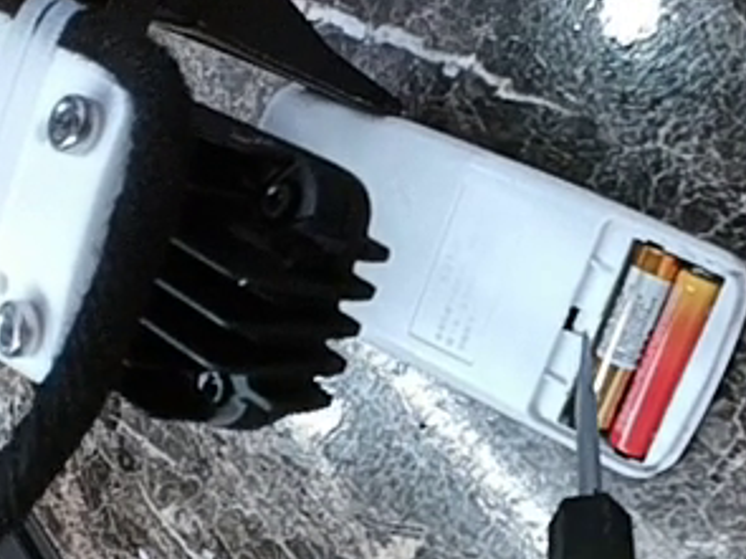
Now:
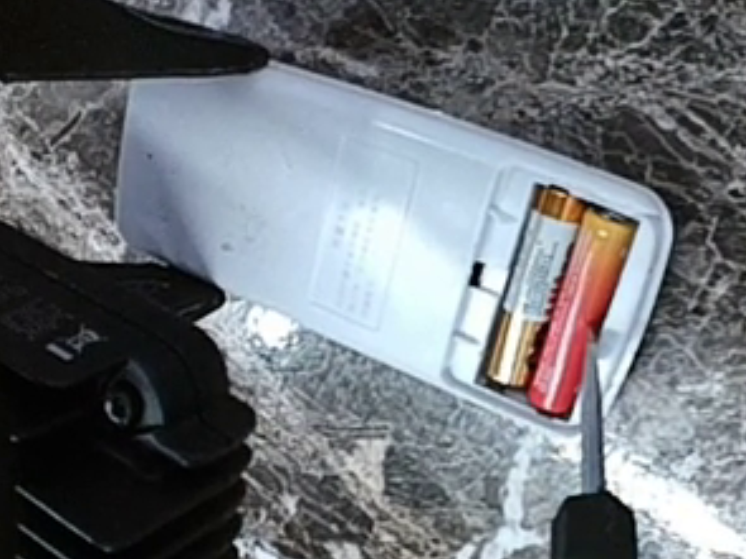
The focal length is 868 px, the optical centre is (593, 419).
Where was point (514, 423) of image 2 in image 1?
[536, 548]
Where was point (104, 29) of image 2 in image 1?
moved
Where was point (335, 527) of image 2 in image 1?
out of view
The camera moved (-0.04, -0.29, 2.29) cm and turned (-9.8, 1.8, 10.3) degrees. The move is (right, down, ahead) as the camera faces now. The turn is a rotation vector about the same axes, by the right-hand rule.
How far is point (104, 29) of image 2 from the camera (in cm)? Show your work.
In image 1: it moved, so can't triangulate
Depth by eye ≈ 11.9 cm
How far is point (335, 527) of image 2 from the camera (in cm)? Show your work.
In image 1: out of view, so can't triangulate
Depth by eye ≈ 21.9 cm
